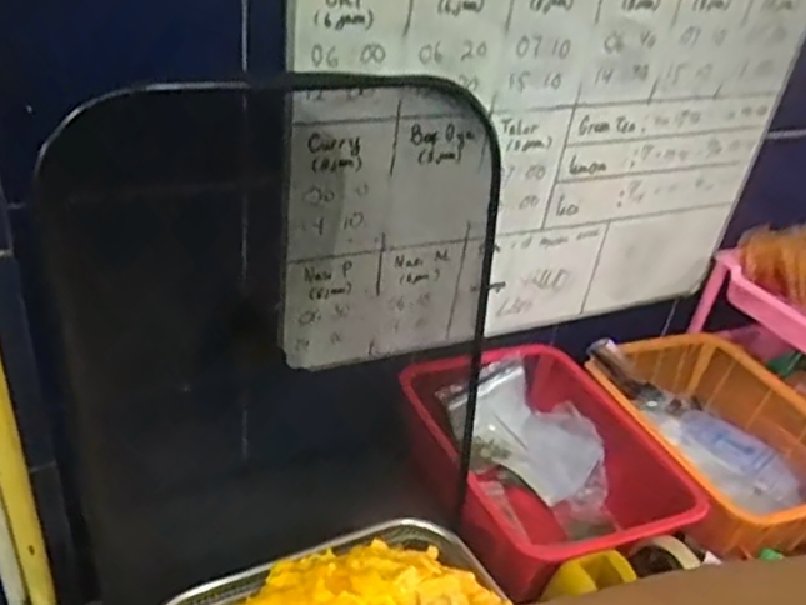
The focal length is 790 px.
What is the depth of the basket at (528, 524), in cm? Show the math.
Opposite edges: (406, 367), (546, 584)
Real size ≈ 27.6 cm
Size in pixels = √((546 − 406)² + (584 − 367)²) = 258 px
Distance from the camera = focal length × real size / size in pixels = 790 × 27.6 / 258 = 84.5 cm
